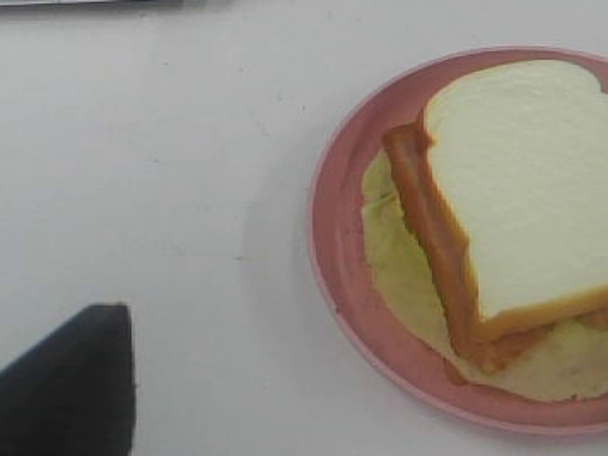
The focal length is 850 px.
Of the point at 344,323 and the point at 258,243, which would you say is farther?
the point at 258,243

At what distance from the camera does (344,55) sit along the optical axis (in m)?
0.498

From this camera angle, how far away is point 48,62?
0.525 m

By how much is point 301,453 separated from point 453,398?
6.7 cm

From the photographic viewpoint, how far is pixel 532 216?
0.358 metres

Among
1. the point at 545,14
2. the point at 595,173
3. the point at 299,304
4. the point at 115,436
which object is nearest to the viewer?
the point at 115,436

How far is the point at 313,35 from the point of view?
0.512 meters

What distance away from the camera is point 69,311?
42.0 centimetres

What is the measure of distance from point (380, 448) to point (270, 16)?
28.2 centimetres

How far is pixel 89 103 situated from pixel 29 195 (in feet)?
0.223

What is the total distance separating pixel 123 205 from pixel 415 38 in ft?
0.637

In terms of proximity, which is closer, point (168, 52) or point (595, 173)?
point (595, 173)

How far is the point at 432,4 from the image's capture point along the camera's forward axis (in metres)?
0.516

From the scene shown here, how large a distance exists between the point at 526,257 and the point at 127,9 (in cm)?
32.4

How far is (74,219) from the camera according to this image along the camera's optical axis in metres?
0.452

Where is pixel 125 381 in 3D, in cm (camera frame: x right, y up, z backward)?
(-2.4, -2.0, -12.1)

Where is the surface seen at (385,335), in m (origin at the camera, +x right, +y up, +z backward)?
(0.035, -0.046, -0.372)

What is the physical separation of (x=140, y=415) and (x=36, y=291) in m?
0.088

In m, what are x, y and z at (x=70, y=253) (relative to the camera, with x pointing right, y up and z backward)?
(-0.115, -0.012, -0.439)

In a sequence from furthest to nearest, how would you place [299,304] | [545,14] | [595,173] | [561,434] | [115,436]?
[545,14] → [299,304] → [595,173] → [561,434] → [115,436]

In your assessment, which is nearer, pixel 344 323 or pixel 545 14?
pixel 344 323

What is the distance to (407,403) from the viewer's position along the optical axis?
1.211 feet

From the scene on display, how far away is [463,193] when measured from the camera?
368 mm
